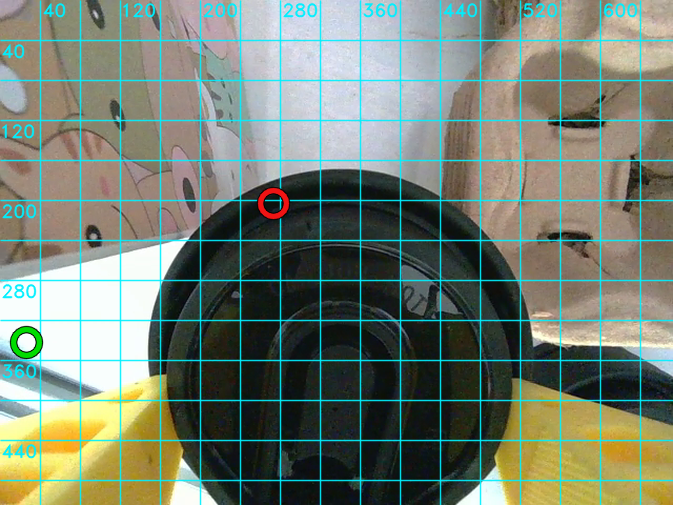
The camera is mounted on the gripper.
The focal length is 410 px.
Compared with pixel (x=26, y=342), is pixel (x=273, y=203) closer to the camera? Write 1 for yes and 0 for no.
1
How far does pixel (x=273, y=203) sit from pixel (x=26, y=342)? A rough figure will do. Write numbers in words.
Twenty centimetres.
